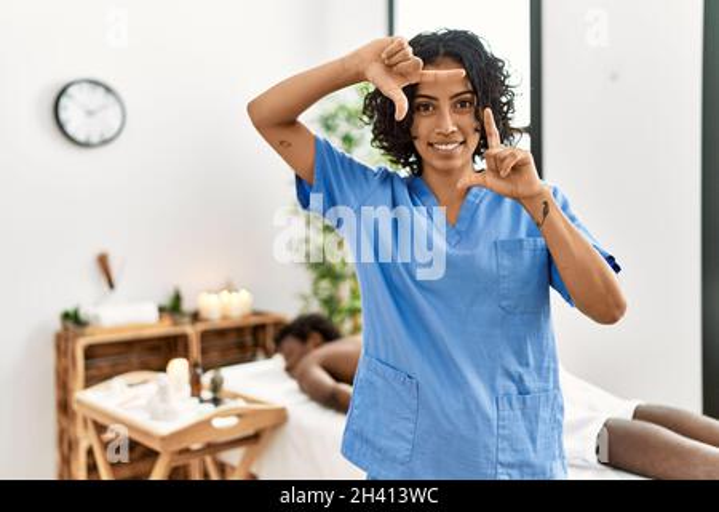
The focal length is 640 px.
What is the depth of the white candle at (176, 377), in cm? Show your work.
Endpoints: (177, 357), (179, 398)
Real span ≈ 10.8 cm
Span in pixels = sqrt((179 - 177)^2 + (398 - 357)^2) = 41 px
Depth = focal length * real span / span in pixels = 640 * 10.8 / 41 = 168.6 cm
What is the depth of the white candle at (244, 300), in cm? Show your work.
Endpoints: (243, 288), (247, 315)
Real span ≈ 10.6 cm
Span in pixels = sqrt((247 - 243)^2 + (315 - 288)^2) = 27 px
Depth = focal length * real span / span in pixels = 640 * 10.6 / 27 = 251.3 cm
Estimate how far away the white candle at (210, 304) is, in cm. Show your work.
Endpoints: (209, 291), (209, 320)
Real span ≈ 10.7 cm
Span in pixels = 320 - 291 = 29 px
Depth = focal length * real span / span in pixels = 640 * 10.7 / 29 = 236.1 cm
